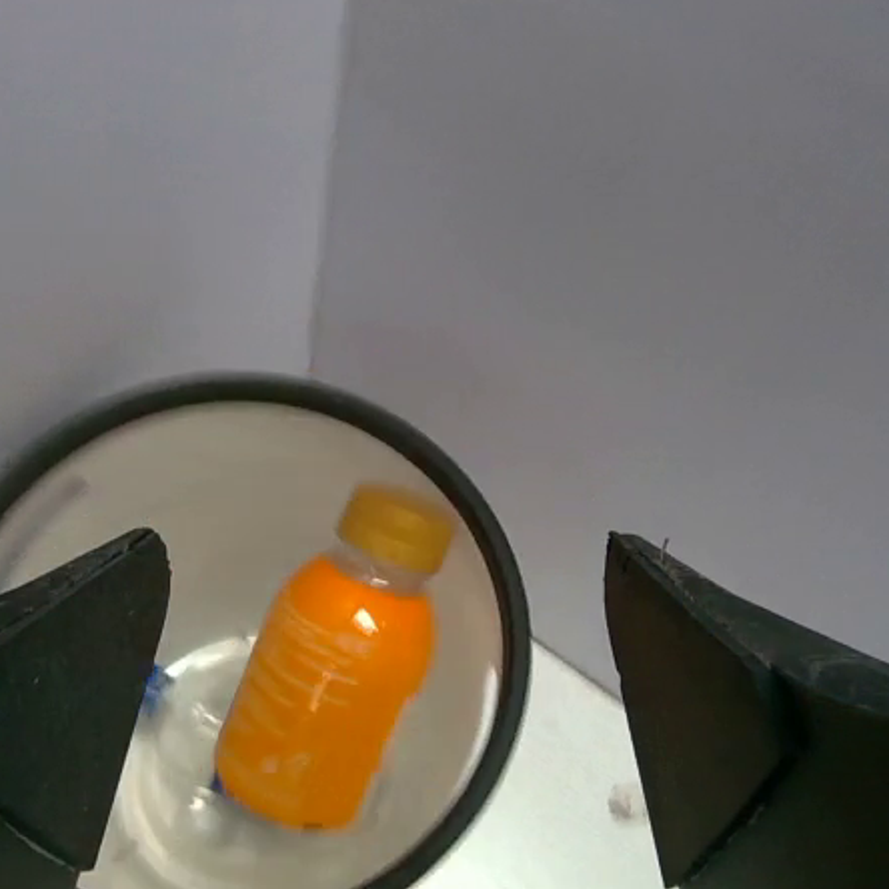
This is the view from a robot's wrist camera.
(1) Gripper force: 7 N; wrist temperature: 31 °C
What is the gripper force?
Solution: The gripper force is 7 N.
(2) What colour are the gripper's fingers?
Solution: They are black.
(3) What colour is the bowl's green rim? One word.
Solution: Black
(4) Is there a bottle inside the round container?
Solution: Yes, there is.
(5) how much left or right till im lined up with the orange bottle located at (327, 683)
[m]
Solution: 0.024 left
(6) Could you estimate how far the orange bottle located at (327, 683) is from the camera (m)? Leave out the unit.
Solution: 0.272
